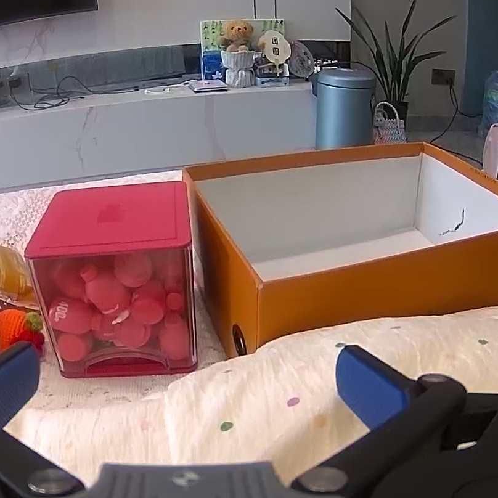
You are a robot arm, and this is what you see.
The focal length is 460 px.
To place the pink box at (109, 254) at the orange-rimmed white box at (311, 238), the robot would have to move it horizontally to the right in the image.
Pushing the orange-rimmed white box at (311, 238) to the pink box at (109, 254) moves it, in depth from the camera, closer
